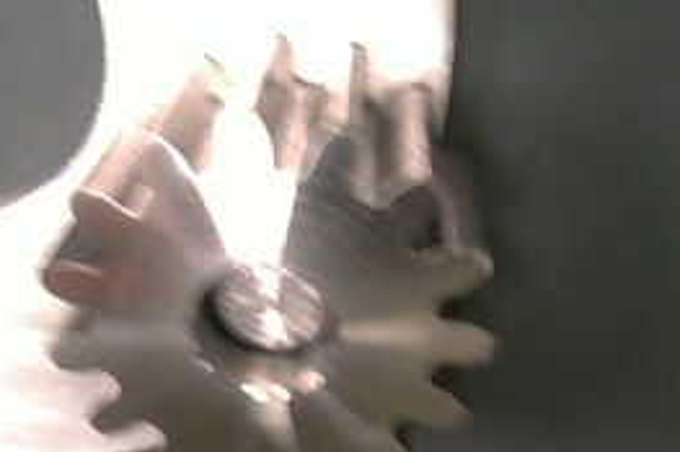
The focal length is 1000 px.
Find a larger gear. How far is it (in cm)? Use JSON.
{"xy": [265, 259], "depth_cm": 10.8}
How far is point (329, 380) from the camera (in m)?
0.115
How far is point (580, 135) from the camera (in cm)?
13.6
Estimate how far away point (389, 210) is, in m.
0.104
